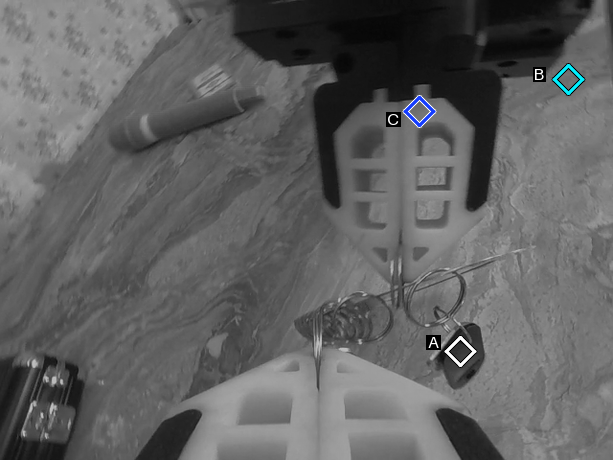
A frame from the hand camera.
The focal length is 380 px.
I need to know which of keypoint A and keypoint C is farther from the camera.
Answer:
Keypoint A.
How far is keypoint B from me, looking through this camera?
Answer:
About 33.8 centimetres.
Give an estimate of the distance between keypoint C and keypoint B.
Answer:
About 32.8 centimetres.
